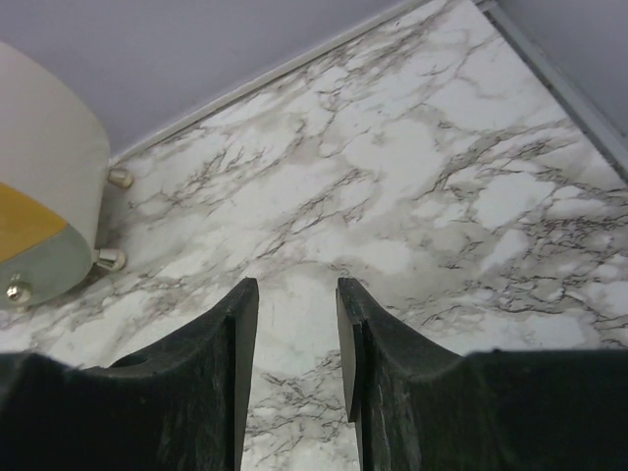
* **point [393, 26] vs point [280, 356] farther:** point [393, 26]
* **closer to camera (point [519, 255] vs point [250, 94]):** point [519, 255]
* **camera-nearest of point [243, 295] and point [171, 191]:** point [243, 295]
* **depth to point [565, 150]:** 29.1 cm
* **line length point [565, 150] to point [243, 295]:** 28.6 cm
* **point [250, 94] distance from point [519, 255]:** 36.8 cm
